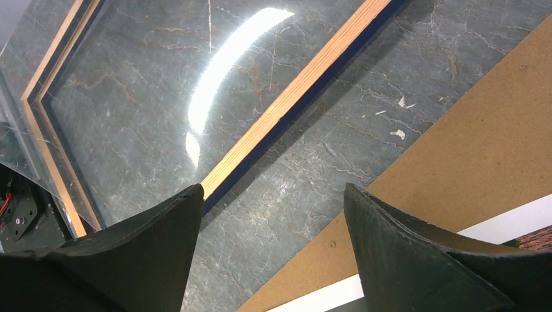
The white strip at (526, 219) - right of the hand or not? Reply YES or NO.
YES
